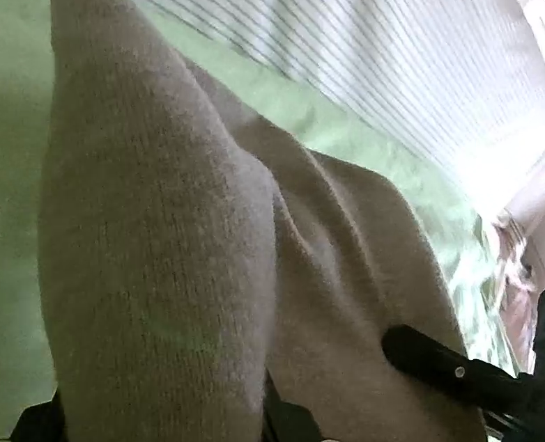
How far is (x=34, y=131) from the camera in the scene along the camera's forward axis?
0.208 metres

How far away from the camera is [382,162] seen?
495 millimetres

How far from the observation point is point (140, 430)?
79mm

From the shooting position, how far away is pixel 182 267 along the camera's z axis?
0.095 m

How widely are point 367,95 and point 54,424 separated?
447mm

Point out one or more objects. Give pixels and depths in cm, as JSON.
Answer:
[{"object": "beige knit garment", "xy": [155, 292], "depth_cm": 9.1}]

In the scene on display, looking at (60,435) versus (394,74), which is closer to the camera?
(60,435)

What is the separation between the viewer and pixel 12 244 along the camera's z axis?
6.96 inches

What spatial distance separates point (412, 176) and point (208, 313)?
50.0cm

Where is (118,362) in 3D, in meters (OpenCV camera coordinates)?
(-0.032, 0.030, 0.084)

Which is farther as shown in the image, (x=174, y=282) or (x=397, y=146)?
(x=397, y=146)

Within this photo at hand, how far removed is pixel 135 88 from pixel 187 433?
3.61 inches

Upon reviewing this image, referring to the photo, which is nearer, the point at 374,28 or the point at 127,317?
the point at 127,317

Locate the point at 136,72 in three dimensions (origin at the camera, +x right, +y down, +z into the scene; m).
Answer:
(-0.038, -0.045, 0.118)

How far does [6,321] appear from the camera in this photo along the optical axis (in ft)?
0.525

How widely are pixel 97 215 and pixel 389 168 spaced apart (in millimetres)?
451

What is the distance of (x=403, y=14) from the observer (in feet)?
1.197

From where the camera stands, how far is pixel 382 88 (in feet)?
1.475
